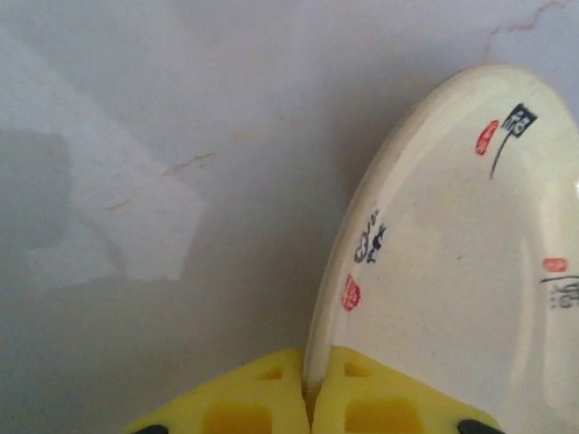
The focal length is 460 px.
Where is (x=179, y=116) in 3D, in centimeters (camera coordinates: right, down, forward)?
(-2.2, -2.1, 9.4)

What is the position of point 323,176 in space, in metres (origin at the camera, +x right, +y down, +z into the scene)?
(0.009, -0.010, 0.114)

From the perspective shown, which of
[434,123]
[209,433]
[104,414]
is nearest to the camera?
[209,433]

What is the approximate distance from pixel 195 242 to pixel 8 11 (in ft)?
0.172

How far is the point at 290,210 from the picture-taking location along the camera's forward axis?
109mm

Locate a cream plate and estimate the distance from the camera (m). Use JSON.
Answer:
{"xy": [480, 274], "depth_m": 0.153}

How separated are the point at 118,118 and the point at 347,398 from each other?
64 mm

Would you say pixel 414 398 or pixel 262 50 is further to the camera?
pixel 262 50

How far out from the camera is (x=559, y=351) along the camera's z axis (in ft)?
0.562

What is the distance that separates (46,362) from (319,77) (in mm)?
84

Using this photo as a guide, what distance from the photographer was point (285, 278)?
109 mm

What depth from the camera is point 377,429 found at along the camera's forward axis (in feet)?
0.238

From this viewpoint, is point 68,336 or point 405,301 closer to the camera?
point 68,336

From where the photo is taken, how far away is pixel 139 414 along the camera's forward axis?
9.2cm

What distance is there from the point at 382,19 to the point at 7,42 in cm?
9.0

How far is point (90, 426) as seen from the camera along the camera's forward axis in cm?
8.7

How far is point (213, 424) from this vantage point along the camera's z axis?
0.229 feet

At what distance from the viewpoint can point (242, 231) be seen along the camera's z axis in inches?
4.04
